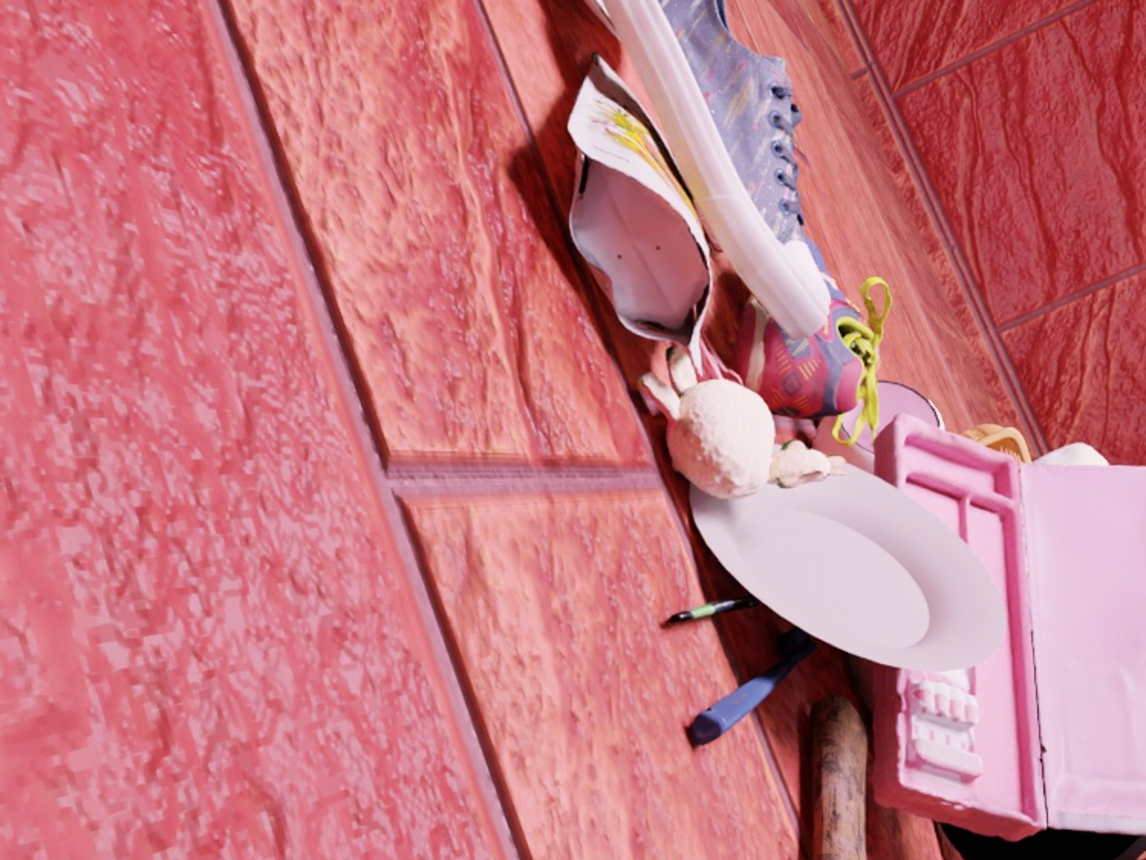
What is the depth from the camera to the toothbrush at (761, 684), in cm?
64.4
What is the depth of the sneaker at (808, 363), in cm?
92.0
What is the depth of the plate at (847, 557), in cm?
70.6
